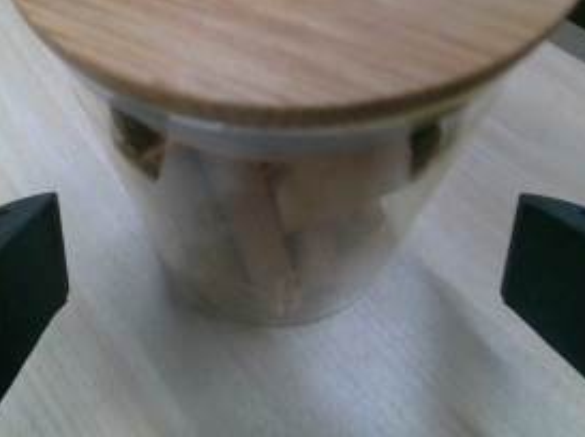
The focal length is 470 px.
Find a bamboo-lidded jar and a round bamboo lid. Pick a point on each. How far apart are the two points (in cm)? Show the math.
Bamboo-lidded jar: at (294, 50), depth ≈ 4.1 cm
Round bamboo lid: at (247, 24), depth ≈ 4.3 cm
Offset across the image ≈ 0.5 cm
Depth offset = 4.3 - 4.1 = 0.2 cm
Total distance = sqrt(offset across the image^2 + depth offset^2) = sqrt(0.5^2 + 0.2^2) = 0.5 cm
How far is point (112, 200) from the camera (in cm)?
13.0
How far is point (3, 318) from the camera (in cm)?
6.8
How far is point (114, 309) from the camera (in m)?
0.114
